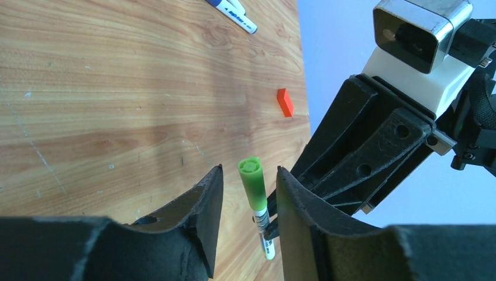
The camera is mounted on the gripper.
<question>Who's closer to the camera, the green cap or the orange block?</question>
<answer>The green cap.</answer>
